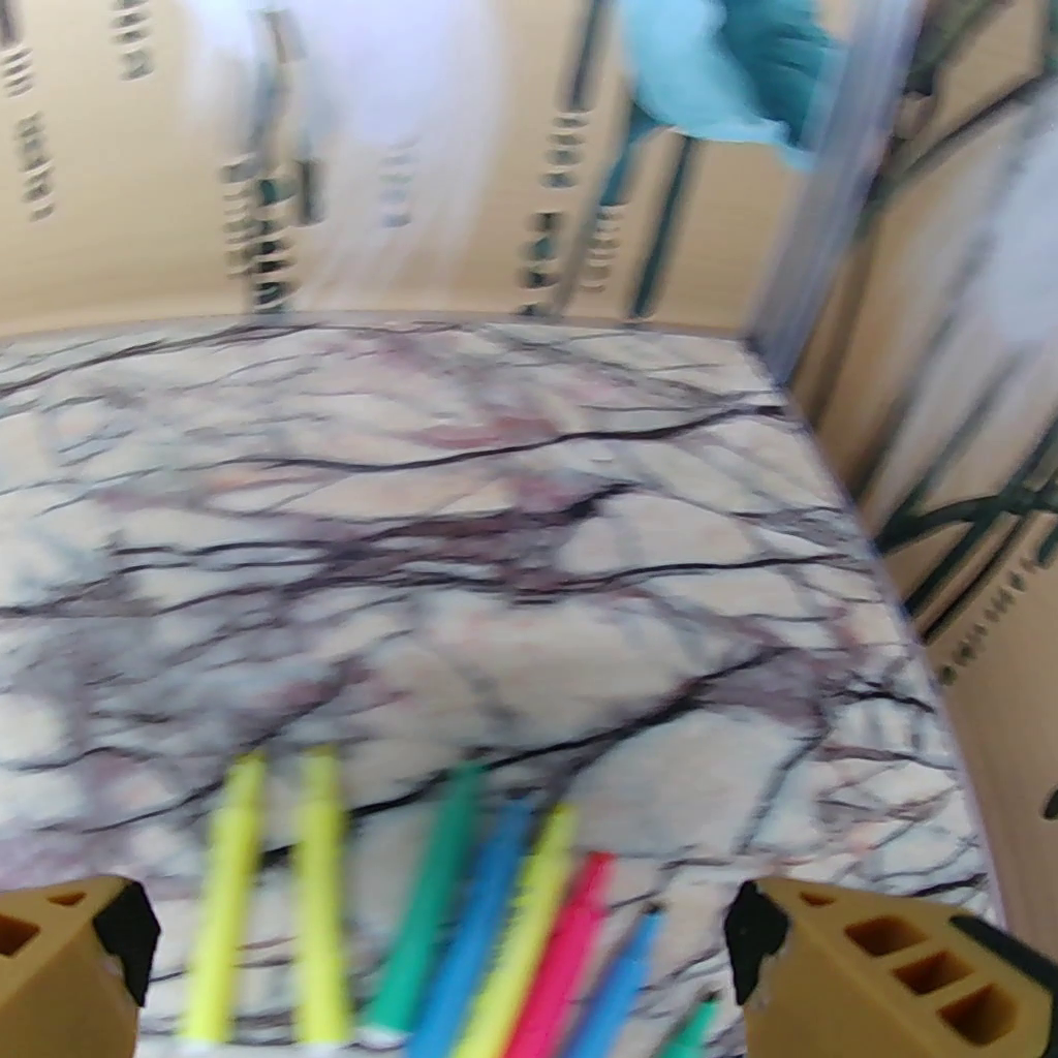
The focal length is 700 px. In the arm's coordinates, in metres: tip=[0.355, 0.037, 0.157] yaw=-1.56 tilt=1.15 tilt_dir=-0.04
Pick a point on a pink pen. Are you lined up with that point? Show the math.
Pink pen: pixel (537, 1030)
Going straight down, the gripper lands at: (411, 947)
Offset right in the image ≈ 0.043 m
Offset up in the image ≈ -0.033 m
Image right, in the arm's axes = (cos(yaw), sin(yaw)) = (cos(-1.56), sin(-1.56)) = (0.011, -1.000)
Image up, in the arm's axes = (-sin(yaw), cos(yaw)) = (1.000, 0.011)
Move = offset right * image right + offset up * image up = 0.043 * (0.011, -1.000) + (-0.033) * (1.000, 0.011) = (-0.033, -0.043) m
New position = tip + move = (0.355, 0.037) + (-0.033, -0.043) = (0.322, -0.006) m
Length of the move = sqrt((-0.033)^2 + (-0.043)^2) = 0.054 m
Lined up (within 0.02 m)? 0.054 >= 0.02, so no
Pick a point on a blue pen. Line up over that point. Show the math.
Blue pen: pixel (459, 975)
Going straight down, the gripper lands at: (411, 947)
Offset right in the image ≈ 0.016 m
Offset up in the image ≈ -0.011 m
Image right, in the arm's axes = (cos(yaw), sin(yaw)) = (cos(-1.56), sin(-1.56)) = (0.011, -1.000)
Image up, in the arm's axes = (-sin(yaw), cos(yaw)) = (1.000, 0.011)
Move = offset right * image right + offset up * image up = 0.016 * (0.011, -1.000) + (-0.011) * (1.000, 0.011) = (-0.011, -0.016) m
New position = tip + move = (0.355, 0.037) + (-0.011, -0.016) = (0.344, 0.021) m
Length of the move = sqrt((-0.011)^2 + (-0.016)^2) = 0.019 m
Lined up to begin with (within 0.02 m)? 0.019 < 0.02, so yes
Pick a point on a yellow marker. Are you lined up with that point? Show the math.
Yellow marker: pixel (541, 887)
Going straight down, the gripper lands at: (411, 947)
Offset right in the image ≈ 0.046 m
Offset up in the image ≈ 0.023 m
Image right, in the arm's axes = (cos(yaw), sin(yaw)) = (cos(-1.56), sin(-1.56)) = (0.011, -1.000)
Image up, in the arm's axes = (-sin(yaw), cos(yaw)) = (1.000, 0.011)
Move = offset right * image right + offset up * image up = 0.046 * (0.011, -1.000) + 0.023 * (1.000, 0.011) = (0.024, -0.046) m
New position = tip + move = (0.355, 0.037) + (0.024, -0.046) = (0.379, -0.009) m
Length of the move = sqrt(0.024^2 + (-0.046)^2) = 0.052 m
Lined up (within 0.02 m)? 0.052 >= 0.02, so no
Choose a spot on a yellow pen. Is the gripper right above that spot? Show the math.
Yellow pen: pixel (321, 967)
Going straight down, the gripper lands at: (411, 947)
Offset right in the image ≈ -0.030 m
Offset up in the image ≈ -0.010 m
Image right, in the arm's axes = (cos(yaw), sin(yaw)) = (cos(-1.56), sin(-1.56)) = (0.011, -1.000)
Image up, in the arm's axes = (-sin(yaw), cos(yaw)) = (1.000, 0.011)
Move = offset right * image right + offset up * image up = -0.030 * (0.011, -1.000) + (-0.010) * (1.000, 0.011) = (-0.010, 0.030) m
New position = tip + move = (0.355, 0.037) + (-0.010, 0.030) = (0.345, 0.067) m
Length of the move = sqrt((-0.010)^2 + 0.030^2) = 0.032 m
Lined up (within 0.02 m)? 0.032 >= 0.02, so no
